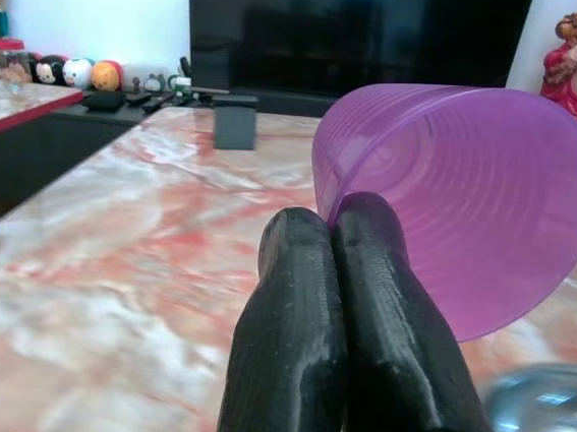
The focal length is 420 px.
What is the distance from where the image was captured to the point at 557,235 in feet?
0.42

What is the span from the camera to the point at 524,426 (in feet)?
0.66

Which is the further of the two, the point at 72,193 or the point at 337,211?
the point at 72,193

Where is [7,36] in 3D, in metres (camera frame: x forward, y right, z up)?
(1.583, -1.097, 0.704)

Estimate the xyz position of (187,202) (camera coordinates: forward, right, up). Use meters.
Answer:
(0.476, -0.117, 0.016)

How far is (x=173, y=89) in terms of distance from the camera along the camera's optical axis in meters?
1.56

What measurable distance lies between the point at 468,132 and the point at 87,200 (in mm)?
431

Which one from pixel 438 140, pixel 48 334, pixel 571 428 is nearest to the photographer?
pixel 438 140

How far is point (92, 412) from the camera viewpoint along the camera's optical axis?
0.24 metres

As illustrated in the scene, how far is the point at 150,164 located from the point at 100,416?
394 mm

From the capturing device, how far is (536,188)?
13.1cm

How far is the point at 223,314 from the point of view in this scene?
1.033 feet

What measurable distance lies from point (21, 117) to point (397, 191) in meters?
0.82

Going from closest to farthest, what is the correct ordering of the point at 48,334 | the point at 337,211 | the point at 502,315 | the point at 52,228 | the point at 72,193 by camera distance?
the point at 337,211 → the point at 502,315 → the point at 48,334 → the point at 52,228 → the point at 72,193

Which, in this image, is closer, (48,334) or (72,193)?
(48,334)

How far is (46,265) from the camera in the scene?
1.164ft

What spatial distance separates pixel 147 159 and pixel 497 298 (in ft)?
1.77

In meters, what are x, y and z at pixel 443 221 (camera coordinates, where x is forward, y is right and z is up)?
(0.161, 0.061, -0.002)

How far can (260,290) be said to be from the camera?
74 mm

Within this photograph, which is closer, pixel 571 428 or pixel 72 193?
pixel 571 428

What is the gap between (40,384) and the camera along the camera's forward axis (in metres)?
0.25

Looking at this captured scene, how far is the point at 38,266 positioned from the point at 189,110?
56.3 centimetres

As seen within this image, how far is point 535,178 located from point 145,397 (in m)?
0.24
